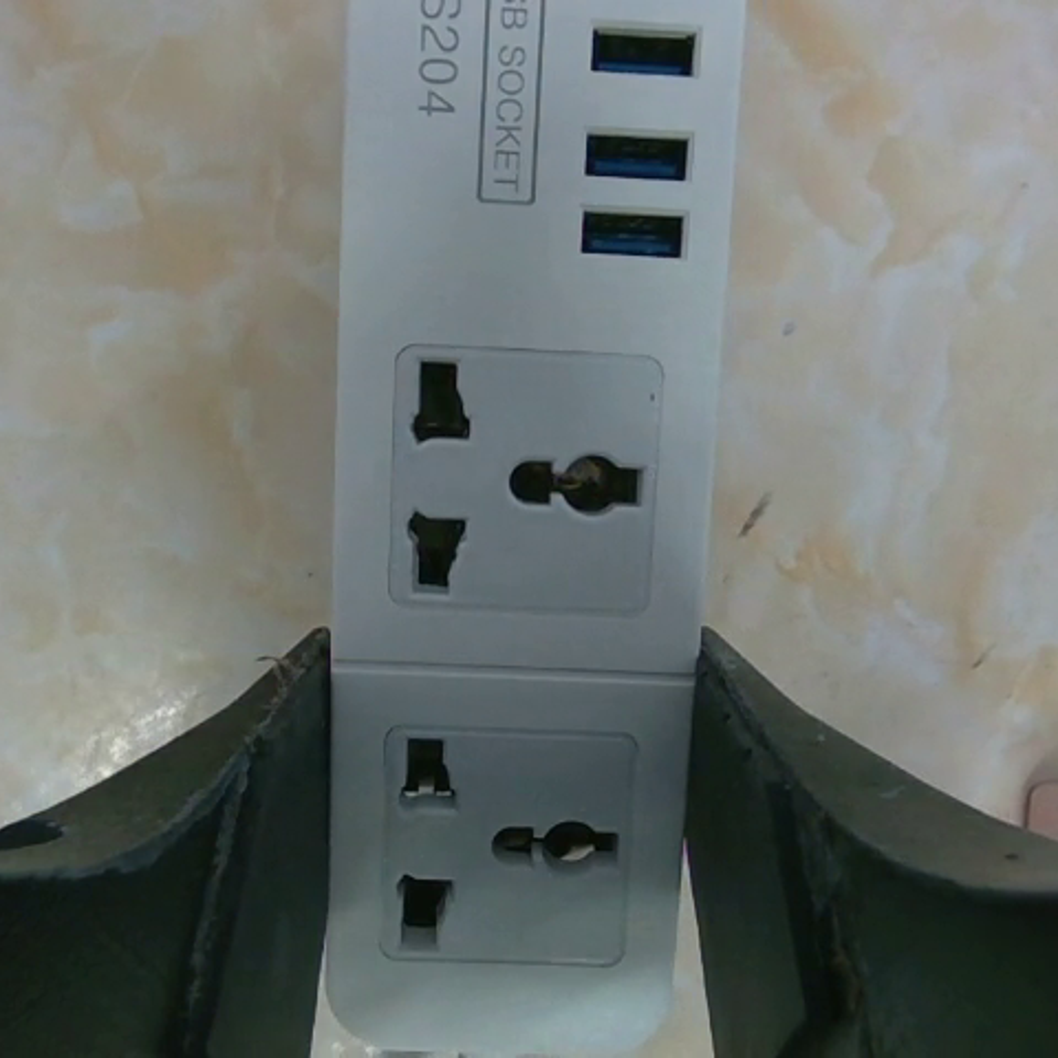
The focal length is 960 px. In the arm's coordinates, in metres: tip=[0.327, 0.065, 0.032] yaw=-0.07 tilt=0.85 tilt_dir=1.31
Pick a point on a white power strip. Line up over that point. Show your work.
White power strip: pixel (541, 111)
Where the gripper would land: (513, 652)
Gap right in the image ≈ -0.002 m
Gap up in the image ≈ 0.073 m
Image right, in the arm's axes = (cos(yaw), sin(yaw)) = (cos(-0.07), sin(-0.07)) = (0.998, -0.070)
Image up, in the arm's axes = (-sin(yaw), cos(yaw)) = (0.070, 0.998)
Move = gap right * image right + gap up * image up = -0.002 * (0.998, -0.070) + 0.073 * (0.070, 0.998) = (0.003, 0.073) m
Goal = tip + move = (0.327, 0.065) + (0.003, 0.073) = (0.330, 0.138) m
Length of the move = sqrt(0.003^2 + 0.073^2) = 0.073 m
Already lined up (within 0.02 m)? 0.073 >= 0.02, so no
